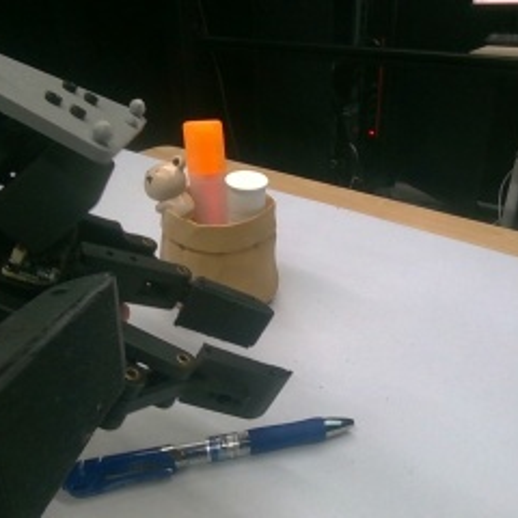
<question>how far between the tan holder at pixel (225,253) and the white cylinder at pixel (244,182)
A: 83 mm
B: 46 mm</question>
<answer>B</answer>
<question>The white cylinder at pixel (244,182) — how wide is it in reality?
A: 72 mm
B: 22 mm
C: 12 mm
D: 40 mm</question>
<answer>B</answer>
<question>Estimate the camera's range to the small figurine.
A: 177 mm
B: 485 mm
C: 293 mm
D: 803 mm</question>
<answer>C</answer>
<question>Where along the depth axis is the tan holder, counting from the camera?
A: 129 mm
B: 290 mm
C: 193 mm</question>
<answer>B</answer>
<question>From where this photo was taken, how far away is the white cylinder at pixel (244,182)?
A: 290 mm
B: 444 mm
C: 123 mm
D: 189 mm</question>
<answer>A</answer>
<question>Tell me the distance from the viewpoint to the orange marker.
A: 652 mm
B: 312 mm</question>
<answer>B</answer>
